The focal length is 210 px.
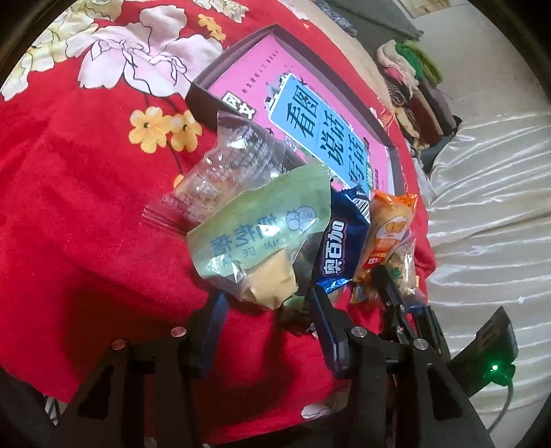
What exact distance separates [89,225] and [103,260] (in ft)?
0.058

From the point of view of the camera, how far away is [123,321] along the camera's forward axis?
0.255 ft

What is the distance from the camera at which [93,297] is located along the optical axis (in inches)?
2.74

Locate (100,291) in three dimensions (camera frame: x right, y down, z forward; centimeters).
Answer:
(-7.9, 2.5, 7.2)

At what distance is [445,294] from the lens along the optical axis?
1047 millimetres

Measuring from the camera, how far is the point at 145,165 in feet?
0.304

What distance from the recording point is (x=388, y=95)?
753 millimetres

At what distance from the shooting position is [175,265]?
102 mm

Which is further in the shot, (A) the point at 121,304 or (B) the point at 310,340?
(B) the point at 310,340

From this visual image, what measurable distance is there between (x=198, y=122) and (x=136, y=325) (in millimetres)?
119

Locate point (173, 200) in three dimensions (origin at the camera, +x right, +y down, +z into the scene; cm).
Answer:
(-4.7, -1.7, 9.4)

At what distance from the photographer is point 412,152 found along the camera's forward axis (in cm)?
128.1

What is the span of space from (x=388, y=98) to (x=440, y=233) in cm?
98.9

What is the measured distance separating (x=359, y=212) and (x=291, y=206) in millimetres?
44

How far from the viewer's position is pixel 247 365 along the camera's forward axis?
119 mm

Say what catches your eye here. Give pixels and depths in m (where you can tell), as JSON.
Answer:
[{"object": "crumpled clear wrapper", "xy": [227, 172]}, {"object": "green packet", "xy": [261, 227], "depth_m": 0.093}]

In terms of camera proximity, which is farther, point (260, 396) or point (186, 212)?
point (260, 396)

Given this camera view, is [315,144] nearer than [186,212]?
No
